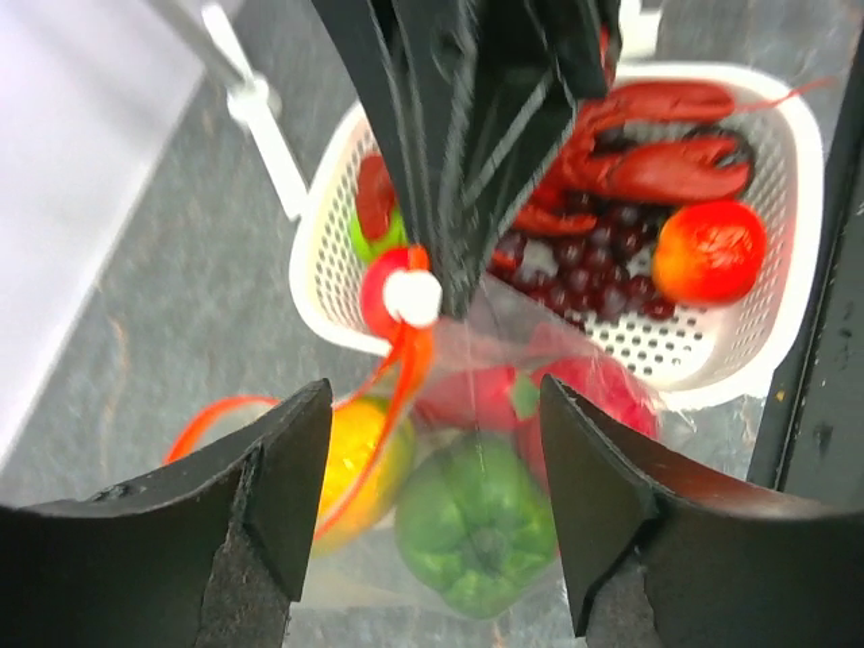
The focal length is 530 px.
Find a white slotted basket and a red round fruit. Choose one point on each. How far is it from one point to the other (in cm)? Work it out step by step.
White slotted basket: at (797, 201), depth ≈ 31.7 cm
Red round fruit: at (709, 250), depth ≈ 33.0 cm
Offset in the image plane ≈ 5.5 cm
Depth offset = 33.0 - 31.7 = 1.3 cm
Straight-line distance = sqrt(offset in the image plane^2 + depth offset^2) = sqrt(5.5^2 + 1.3^2) = 5.7 cm
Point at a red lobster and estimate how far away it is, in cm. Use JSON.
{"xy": [648, 154], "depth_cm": 34.3}
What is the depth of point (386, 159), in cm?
15.3
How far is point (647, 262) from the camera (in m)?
0.388
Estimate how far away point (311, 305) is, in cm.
41.2
